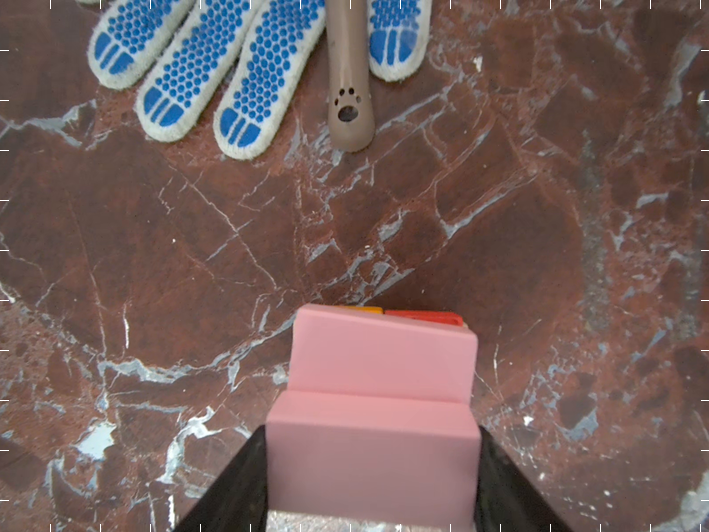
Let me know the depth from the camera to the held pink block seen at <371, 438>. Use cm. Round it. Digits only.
8

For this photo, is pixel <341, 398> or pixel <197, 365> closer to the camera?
pixel <341, 398>

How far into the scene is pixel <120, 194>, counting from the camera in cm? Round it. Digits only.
15

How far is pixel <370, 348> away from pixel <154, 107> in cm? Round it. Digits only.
15

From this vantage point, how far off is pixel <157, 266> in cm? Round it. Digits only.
15

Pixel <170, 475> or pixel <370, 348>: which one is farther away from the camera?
pixel <170, 475>

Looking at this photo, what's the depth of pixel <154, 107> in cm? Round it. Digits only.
15

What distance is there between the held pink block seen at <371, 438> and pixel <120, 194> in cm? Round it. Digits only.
16

